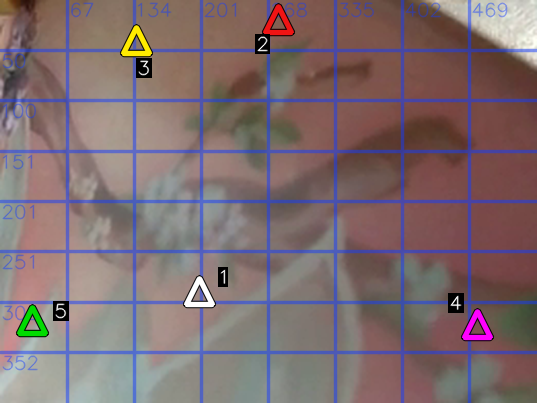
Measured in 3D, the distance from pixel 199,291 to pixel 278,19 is 0.8 inches.
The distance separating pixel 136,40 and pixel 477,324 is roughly 1.7 inches.
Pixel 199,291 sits 2.2 inches from the camera.
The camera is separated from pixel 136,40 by 2.8 inches.
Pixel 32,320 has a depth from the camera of 2.8 inches.
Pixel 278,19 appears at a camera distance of 2.3 inches.
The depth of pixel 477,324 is 1.6 inches.
